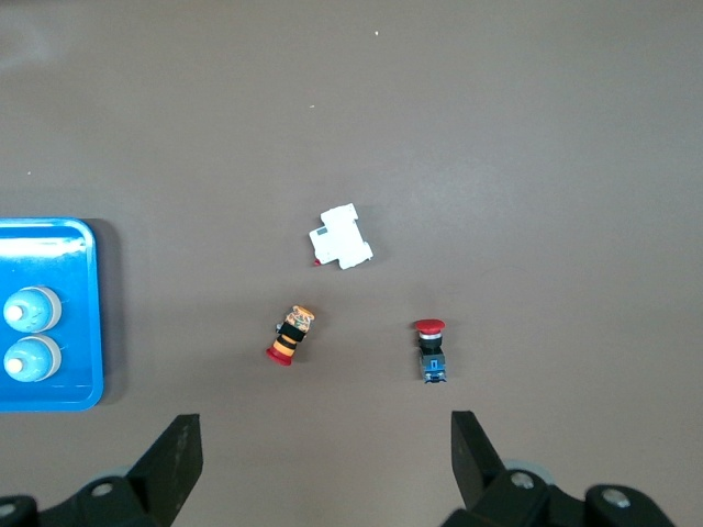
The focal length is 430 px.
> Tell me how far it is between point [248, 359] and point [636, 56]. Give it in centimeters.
65.6cm
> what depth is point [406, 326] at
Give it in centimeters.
58.2cm
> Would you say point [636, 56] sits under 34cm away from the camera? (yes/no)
No
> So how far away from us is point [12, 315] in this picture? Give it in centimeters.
55.2cm
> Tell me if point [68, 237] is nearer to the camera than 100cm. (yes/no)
Yes
